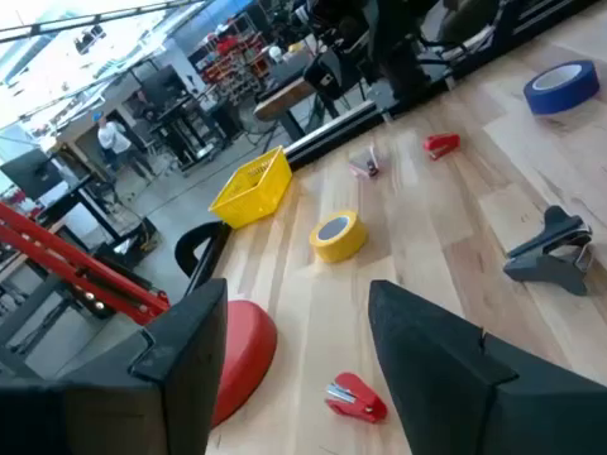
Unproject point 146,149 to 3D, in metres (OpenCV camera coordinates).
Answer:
(-1.923, -0.948, 4.854)

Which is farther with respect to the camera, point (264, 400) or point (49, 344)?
point (49, 344)

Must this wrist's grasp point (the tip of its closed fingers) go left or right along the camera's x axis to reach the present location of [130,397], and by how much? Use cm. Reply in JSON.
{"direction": "left", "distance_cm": 1.9}

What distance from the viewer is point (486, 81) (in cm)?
60.6

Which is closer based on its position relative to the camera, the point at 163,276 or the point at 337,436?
the point at 337,436

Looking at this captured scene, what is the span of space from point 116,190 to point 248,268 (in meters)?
4.636

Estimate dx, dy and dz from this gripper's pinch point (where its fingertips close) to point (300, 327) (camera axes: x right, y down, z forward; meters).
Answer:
(-0.005, 0.076, 0.282)

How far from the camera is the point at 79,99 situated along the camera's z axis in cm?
455.1

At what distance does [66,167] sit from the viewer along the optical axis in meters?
4.287

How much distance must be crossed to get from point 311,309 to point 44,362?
3739 mm

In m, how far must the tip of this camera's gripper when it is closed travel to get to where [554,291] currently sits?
0.232

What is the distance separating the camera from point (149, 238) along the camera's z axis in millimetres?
4388

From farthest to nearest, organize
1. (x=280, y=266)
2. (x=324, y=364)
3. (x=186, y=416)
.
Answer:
(x=280, y=266), (x=324, y=364), (x=186, y=416)

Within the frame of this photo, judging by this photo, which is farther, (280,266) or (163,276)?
(163,276)

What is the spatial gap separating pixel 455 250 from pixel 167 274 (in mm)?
3139

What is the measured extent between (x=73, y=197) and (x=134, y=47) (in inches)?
79.52

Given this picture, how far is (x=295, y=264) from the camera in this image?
1.621ft

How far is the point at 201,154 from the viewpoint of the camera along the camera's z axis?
16.476 ft

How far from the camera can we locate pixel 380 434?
0.861 feet

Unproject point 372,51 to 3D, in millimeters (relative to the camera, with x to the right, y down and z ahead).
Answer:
(77, -200, 473)

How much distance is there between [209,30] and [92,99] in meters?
1.598

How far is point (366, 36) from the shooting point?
0.523 meters

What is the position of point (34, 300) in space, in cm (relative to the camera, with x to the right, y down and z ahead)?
(-207.0, 56.1, 297.0)

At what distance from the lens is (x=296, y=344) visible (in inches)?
14.84

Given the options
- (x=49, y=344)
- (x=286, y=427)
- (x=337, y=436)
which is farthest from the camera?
(x=49, y=344)

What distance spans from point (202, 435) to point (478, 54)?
72.7 cm

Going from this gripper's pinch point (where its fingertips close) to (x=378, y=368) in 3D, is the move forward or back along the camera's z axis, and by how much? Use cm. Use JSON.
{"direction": "forward", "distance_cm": 19.4}
